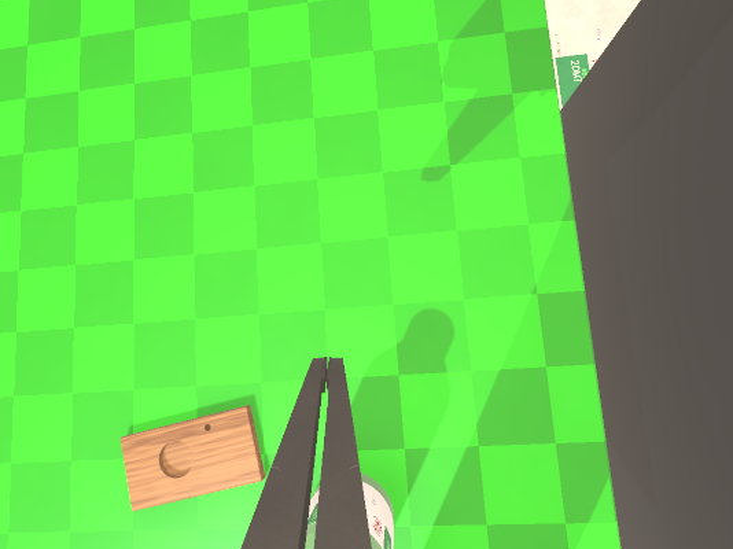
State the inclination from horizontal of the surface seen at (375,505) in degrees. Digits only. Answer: 90
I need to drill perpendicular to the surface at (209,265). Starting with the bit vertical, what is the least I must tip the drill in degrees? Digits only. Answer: 0
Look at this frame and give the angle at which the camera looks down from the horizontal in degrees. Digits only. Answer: 81
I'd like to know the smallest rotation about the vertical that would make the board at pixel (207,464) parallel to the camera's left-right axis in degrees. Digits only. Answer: 15
